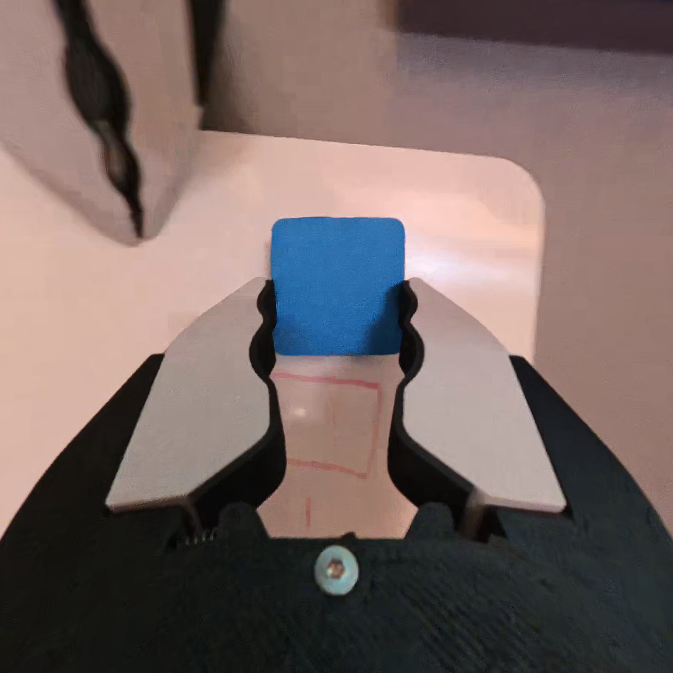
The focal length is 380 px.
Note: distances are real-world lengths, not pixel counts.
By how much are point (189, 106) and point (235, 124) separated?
3.5cm

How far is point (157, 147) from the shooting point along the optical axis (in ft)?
0.404

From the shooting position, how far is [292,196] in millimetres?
154

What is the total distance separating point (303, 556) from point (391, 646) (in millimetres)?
14

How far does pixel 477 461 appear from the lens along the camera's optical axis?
0.230 feet

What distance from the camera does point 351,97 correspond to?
5.97 inches

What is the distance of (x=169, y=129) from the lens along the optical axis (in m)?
0.121

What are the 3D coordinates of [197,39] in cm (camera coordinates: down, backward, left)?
(-9.3, -11.0, 4.3)

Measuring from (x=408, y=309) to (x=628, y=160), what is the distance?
0.419 ft

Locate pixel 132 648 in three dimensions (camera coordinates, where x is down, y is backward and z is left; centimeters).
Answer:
(3.5, -4.6, 2.3)

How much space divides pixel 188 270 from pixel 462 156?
0.410ft

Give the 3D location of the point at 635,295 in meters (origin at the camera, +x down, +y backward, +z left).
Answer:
(-0.019, -0.159, -0.126)

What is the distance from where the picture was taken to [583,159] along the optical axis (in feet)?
0.507

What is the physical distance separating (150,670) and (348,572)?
2.4 cm

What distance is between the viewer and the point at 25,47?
9.0 centimetres

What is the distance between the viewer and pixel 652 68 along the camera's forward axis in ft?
0.496

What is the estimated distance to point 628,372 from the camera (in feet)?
0.532
